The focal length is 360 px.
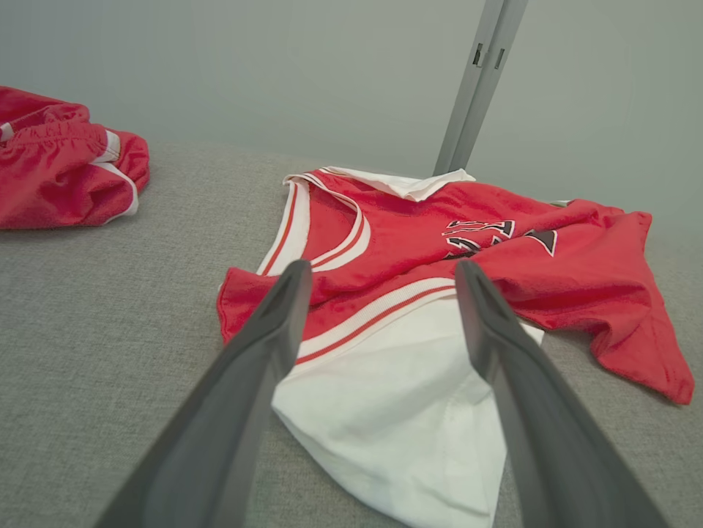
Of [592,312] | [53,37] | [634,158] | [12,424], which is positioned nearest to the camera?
[12,424]

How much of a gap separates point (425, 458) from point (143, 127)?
785mm

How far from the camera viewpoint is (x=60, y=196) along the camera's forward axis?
9.32 inches

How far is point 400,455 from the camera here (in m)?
0.165

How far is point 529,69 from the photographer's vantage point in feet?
2.100

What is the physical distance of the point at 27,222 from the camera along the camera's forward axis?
230 millimetres

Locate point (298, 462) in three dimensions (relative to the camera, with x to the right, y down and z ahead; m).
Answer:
(-0.024, 0.090, 0.165)

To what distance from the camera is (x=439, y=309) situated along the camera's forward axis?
0.646 feet

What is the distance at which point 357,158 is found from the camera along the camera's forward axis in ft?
2.435

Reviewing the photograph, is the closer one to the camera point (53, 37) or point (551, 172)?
point (53, 37)

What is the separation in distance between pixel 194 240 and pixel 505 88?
66.1cm

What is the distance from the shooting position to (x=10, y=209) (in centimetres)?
22.3

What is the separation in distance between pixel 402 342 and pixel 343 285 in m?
0.051

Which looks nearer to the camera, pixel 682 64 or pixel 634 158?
pixel 682 64

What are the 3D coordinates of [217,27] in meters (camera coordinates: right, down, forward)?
(-0.228, -0.404, 0.601)

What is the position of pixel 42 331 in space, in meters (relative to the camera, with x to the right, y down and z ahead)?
(-0.163, 0.036, 0.193)

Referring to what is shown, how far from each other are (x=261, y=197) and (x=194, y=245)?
8.4cm

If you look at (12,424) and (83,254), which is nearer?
(12,424)

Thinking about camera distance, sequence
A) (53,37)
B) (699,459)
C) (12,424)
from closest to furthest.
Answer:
(12,424), (699,459), (53,37)

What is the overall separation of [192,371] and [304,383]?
0.063 m

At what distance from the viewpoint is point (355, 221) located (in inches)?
10.92

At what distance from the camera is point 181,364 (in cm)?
19.0

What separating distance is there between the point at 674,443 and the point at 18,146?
0.455 meters
